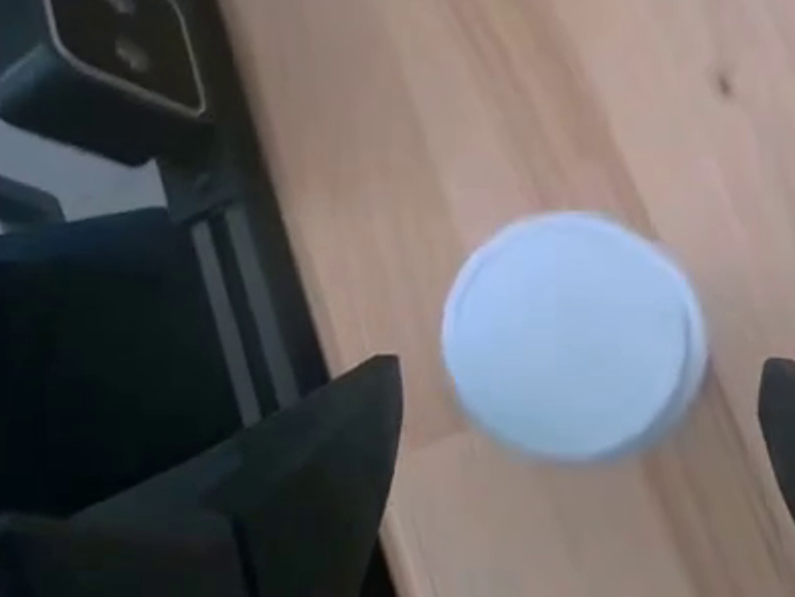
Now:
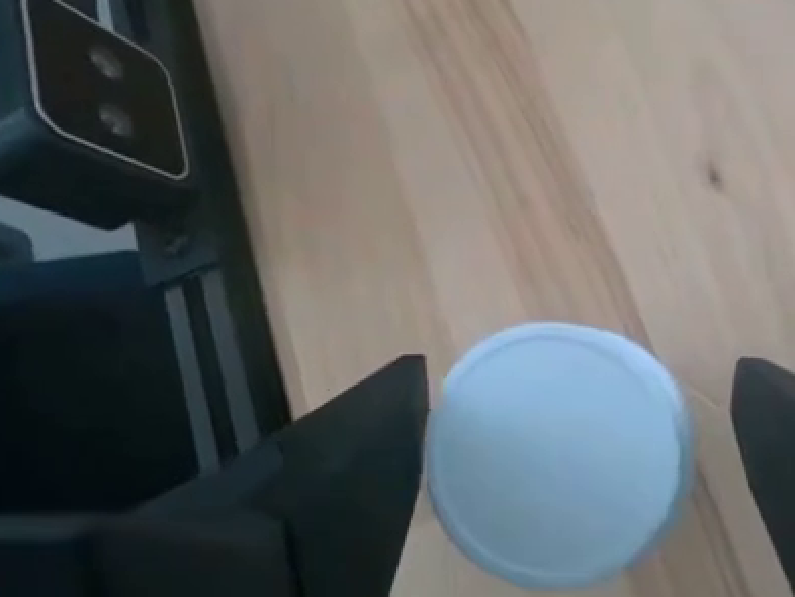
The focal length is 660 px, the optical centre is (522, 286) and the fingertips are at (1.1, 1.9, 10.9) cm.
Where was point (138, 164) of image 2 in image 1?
[157, 99]
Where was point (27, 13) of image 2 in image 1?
out of view
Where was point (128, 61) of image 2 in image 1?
out of view
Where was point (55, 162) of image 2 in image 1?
[78, 97]
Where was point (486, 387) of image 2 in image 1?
[498, 282]
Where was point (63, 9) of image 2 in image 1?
out of view
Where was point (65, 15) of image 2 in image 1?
out of view
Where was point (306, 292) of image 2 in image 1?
[326, 218]
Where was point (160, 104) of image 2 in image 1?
[172, 37]
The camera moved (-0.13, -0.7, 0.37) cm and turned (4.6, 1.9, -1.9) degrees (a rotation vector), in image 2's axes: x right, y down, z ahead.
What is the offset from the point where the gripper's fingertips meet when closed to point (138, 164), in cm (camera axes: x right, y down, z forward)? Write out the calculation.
Same point in image 1: (157, 99)
Lens distortion: small
With the camera's turn undone = (157, 99) rotated by (-4.6, -1.9, 1.9) degrees = (141, 140)
Disparity in y = 140 - 164 = -24 px
Pixels from centre = 140 - 286 = -146 px
Depth = (focal length × move down - pixels from centre × move ahead) / disparity = (660 × (-0.7) - (-146) × 0.37) / (-24) = (-462 - (-54.02)) / (-24) = -407.98 / (-24) = 17.0 cm
Right of the camera = (x - centre x) × depth / focal length = (138 - 522) × 17.0 / 660 = -9.9 cm
Down from the camera = (y - centre y) × depth / focal length = (164 - 286) × 17.0 / 660 = -3.1 cm
From the fingertips = (right, down, depth) - fingertips = (-9.9, -3.1, 17.0) - (1.1, 1.9, 10.9) = (-11.0, -5.0, 6.1) cm
Is that point where the fingertips would close? no
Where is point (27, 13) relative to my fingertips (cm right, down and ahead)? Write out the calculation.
Same point in image 1: out of view, so can't triangulate
Depth ≈ 14.8 cm
Right of the camera ≈ -11.3 cm
Down from the camera ≈ -6.2 cm
From the fingertips = (right, down, depth) - fingertips = (-11.3, -6.2, 14.8) - (1.1, 1.9, 10.9) = (-12.4, -8.1, 3.9) cm
Is that point where the fingertips would close? no
